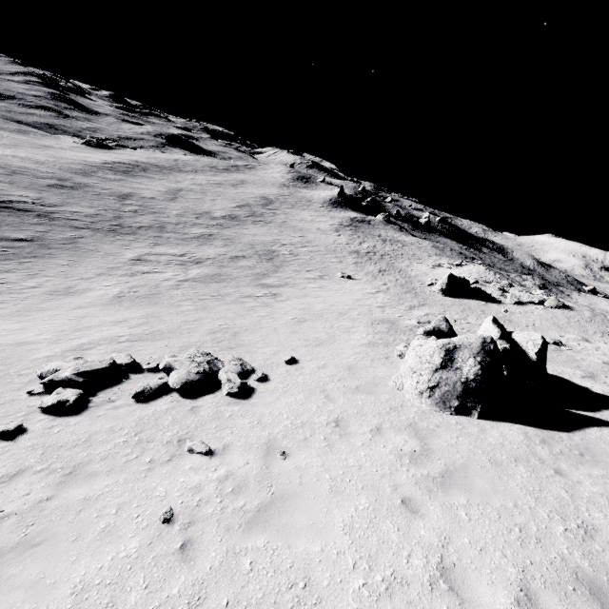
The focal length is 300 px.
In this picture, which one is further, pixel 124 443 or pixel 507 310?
pixel 507 310

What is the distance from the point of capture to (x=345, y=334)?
16.6 meters

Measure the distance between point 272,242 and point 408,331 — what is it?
29032mm

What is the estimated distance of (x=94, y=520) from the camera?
5.45 metres

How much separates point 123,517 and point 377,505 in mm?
4785

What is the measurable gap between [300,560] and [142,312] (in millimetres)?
15429

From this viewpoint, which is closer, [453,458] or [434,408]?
[453,458]

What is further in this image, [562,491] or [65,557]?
[562,491]

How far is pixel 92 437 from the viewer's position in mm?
7566

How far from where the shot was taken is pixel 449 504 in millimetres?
6207

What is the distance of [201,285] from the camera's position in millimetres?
23750

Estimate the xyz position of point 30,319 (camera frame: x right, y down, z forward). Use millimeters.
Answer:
(-13161, 710, 14648)

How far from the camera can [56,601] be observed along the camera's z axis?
167 inches

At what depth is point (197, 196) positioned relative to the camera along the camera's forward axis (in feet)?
196

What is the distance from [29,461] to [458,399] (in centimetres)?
1135

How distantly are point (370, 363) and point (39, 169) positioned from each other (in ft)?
190

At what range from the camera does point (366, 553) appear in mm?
5137

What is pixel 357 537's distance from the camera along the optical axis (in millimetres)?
5410

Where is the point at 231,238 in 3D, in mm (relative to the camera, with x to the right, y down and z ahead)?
(-9884, -8979, 41344)

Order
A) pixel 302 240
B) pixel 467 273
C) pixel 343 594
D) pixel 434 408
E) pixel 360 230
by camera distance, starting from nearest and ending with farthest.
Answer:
pixel 343 594 → pixel 434 408 → pixel 467 273 → pixel 302 240 → pixel 360 230

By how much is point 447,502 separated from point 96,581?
6265 millimetres

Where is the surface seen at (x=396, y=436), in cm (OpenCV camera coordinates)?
(251, 360, 833)

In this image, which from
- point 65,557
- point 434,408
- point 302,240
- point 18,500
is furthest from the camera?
point 302,240
